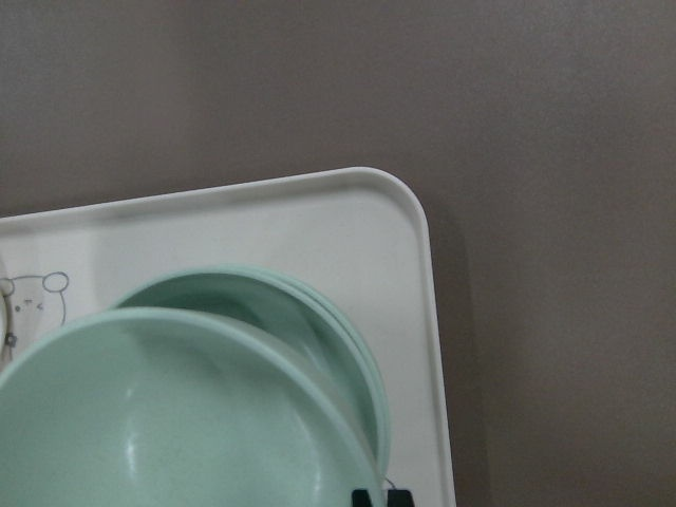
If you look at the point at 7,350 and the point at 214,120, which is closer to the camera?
the point at 214,120

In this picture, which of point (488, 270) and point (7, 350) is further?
point (7, 350)

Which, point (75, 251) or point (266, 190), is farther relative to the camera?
point (75, 251)

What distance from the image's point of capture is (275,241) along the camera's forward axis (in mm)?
260

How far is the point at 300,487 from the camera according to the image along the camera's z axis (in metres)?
0.194

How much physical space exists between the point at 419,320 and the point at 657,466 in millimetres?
124

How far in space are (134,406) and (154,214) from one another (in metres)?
0.116

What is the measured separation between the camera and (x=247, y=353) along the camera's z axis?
0.644 ft

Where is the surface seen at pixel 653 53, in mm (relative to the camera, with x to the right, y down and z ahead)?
(140, -89, 217)

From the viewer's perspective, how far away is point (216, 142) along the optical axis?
270 millimetres

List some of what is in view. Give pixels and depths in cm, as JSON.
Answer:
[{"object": "held bowl", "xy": [180, 424], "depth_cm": 20.0}]

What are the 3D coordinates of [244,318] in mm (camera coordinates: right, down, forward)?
(-49, 35, 255)

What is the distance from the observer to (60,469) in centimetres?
19.1

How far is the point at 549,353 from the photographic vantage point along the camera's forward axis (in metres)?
0.230

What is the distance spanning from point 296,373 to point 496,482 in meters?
0.125

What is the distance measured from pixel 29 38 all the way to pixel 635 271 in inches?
14.27

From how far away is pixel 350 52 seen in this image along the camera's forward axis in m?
0.250

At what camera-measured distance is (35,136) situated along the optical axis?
0.983 feet
